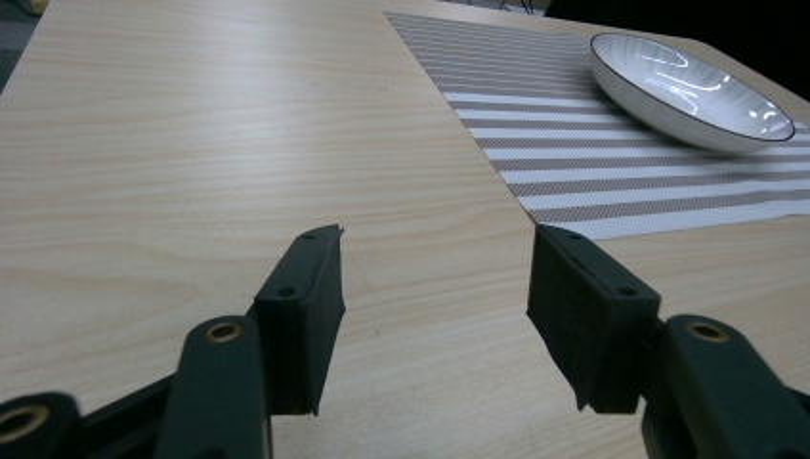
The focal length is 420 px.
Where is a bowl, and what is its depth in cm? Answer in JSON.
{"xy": [690, 90], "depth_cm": 41.7}
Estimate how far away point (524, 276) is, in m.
0.198
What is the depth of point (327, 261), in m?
0.087
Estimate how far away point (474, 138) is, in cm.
27.4
